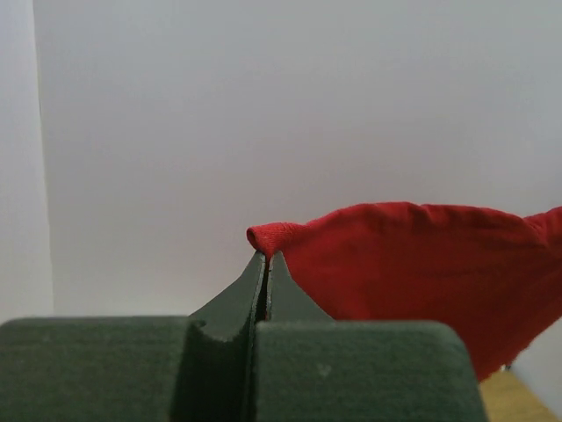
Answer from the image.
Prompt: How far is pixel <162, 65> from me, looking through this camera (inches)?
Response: approximately 22 inches

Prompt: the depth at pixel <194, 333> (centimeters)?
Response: approximately 4 centimeters

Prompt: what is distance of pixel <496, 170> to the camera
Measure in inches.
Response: approximately 29 inches

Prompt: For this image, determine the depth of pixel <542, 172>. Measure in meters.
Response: approximately 0.77 meters

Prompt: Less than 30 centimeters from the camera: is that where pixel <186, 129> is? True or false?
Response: false

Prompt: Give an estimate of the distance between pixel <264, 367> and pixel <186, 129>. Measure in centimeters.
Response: approximately 61 centimeters

